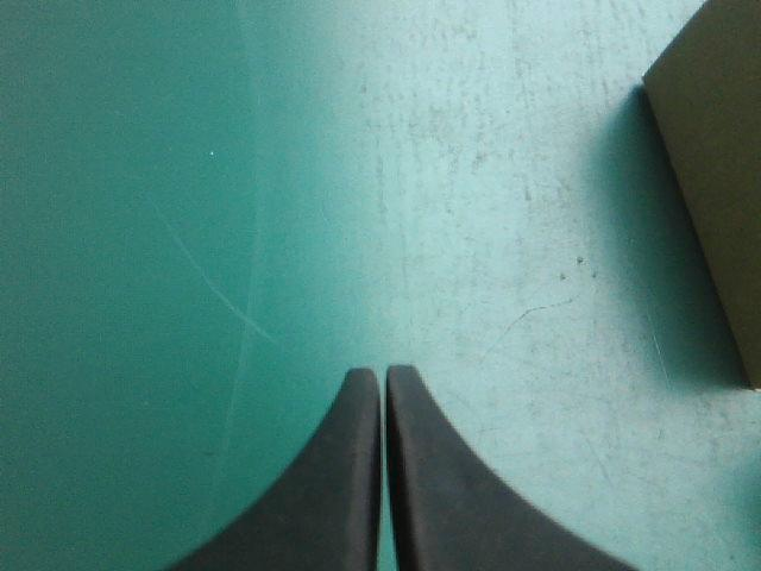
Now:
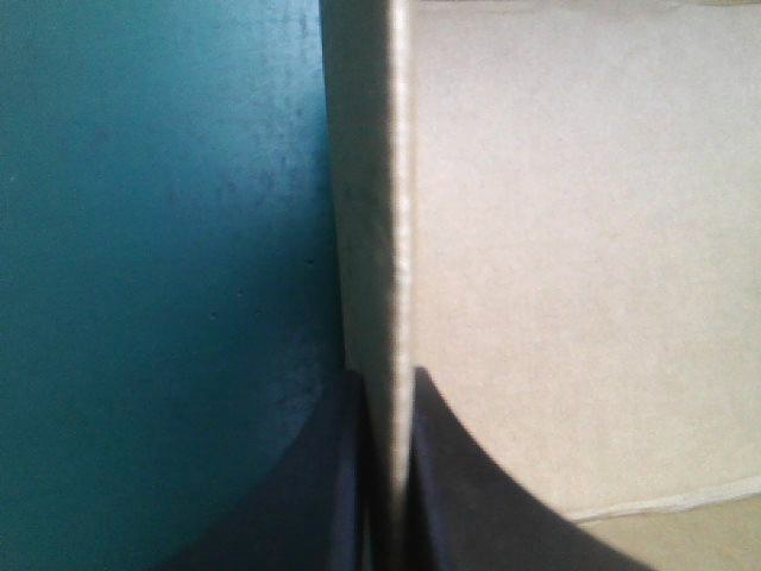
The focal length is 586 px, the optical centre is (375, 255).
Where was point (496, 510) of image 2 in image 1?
on the gripper
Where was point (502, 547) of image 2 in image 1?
on the gripper
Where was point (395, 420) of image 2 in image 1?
moved
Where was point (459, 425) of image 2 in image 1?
on the gripper
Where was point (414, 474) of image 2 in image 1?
on the gripper
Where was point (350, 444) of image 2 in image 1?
on the gripper
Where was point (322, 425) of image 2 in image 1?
on the gripper
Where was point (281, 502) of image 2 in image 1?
on the gripper
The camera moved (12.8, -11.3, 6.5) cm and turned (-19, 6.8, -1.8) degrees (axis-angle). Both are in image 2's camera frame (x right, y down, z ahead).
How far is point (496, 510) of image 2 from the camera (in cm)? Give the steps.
Match in image 1: it moves with the camera, so can't triangulate
Depth ≈ 6.9 cm
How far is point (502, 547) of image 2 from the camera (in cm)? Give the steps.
Match in image 1: it moves with the camera, so can't triangulate
Depth ≈ 6.0 cm
